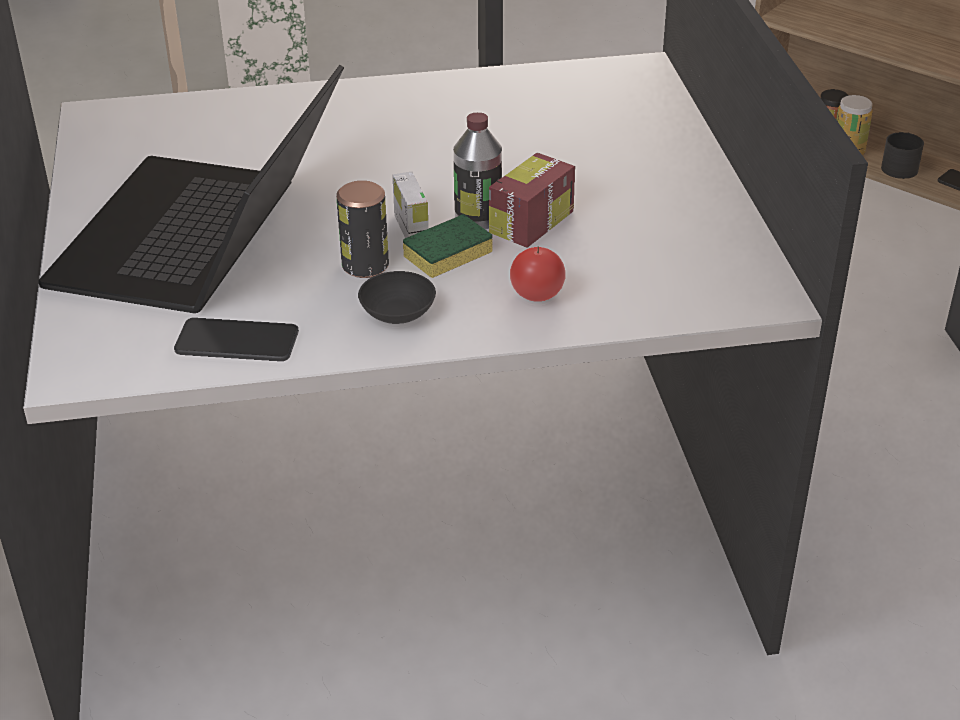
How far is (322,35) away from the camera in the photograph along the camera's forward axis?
13.490 ft

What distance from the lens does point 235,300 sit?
1.983 metres

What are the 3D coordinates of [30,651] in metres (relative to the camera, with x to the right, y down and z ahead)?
(-0.727, 0.472, 2.361)

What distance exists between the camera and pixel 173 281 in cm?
199.7

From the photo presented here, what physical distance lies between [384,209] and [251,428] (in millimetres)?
930

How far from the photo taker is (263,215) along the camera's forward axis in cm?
209.6

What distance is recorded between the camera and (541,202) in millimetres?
2061

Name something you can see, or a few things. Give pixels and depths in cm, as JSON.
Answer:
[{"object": "box", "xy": [531, 199], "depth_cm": 203.4}, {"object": "sponge", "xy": [447, 245], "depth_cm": 203.0}]

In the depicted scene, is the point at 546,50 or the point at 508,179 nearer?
the point at 508,179

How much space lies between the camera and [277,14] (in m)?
3.397

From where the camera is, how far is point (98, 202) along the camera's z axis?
2.181 metres

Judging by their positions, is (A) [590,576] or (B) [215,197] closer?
(B) [215,197]

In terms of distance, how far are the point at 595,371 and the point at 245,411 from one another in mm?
696

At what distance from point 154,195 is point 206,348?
39.0cm

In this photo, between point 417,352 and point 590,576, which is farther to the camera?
point 590,576

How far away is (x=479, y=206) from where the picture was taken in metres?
2.090

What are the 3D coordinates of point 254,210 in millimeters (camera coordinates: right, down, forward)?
(-302, -200, 1952)

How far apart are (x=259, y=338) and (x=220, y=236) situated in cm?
24.8
